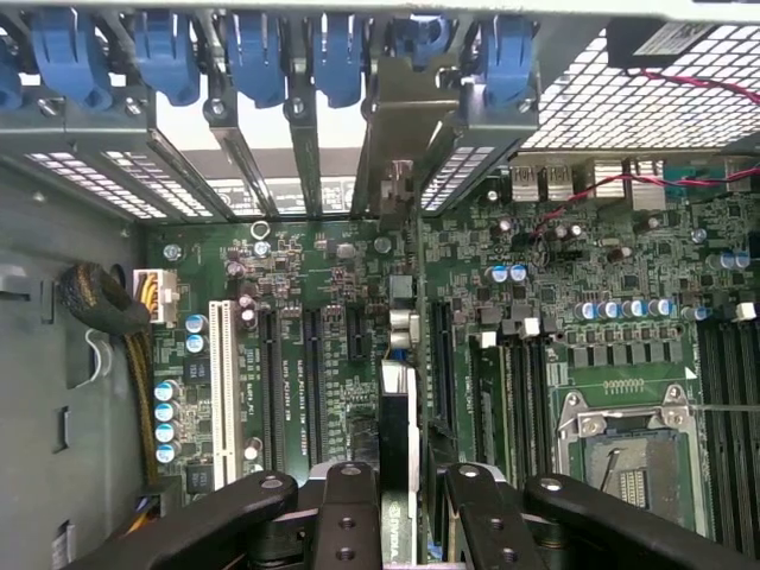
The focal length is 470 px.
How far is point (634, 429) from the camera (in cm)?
23.6
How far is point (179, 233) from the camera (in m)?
0.222
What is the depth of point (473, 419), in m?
0.227
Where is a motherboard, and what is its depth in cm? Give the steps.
Position in the image: (576, 323)
Opposite edges: (177, 319), (745, 362)
Size in pixels = √((745 - 177)² + (362 - 319)²) = 570 px
Physical size ≈ 28.9 cm
Distance from the camera = focal length × physical size / size in pixels = 470 × 28.9 / 570 = 23.8 cm
